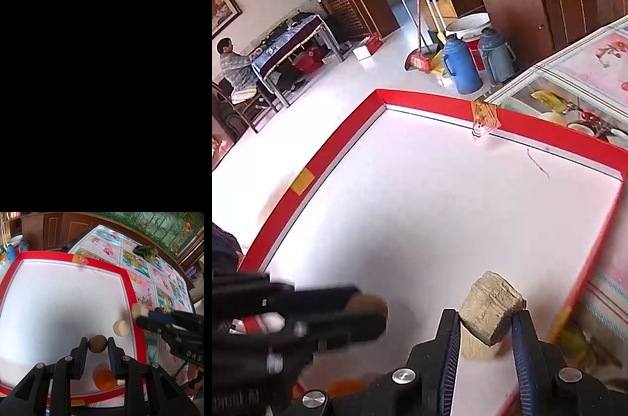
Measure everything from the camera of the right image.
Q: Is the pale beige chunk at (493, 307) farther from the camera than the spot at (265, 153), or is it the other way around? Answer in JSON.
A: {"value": "spot at (265, 153)"}
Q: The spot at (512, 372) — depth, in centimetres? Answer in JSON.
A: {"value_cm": 14.3}
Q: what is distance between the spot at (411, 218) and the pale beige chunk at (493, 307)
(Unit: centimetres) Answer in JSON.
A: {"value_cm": 12.4}
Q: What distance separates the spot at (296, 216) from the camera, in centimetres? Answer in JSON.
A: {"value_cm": 29.4}
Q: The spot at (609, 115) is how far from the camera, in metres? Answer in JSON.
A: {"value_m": 0.219}
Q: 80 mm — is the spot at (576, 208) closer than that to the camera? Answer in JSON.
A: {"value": false}
